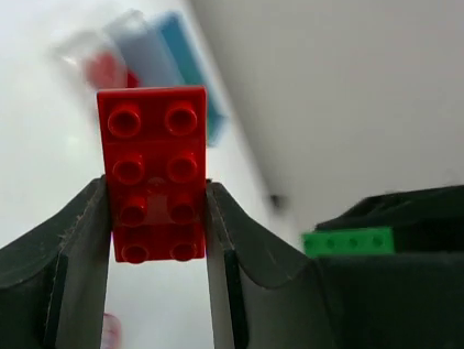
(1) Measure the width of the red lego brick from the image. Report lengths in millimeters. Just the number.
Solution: 32
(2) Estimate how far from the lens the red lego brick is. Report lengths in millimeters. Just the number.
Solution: 139
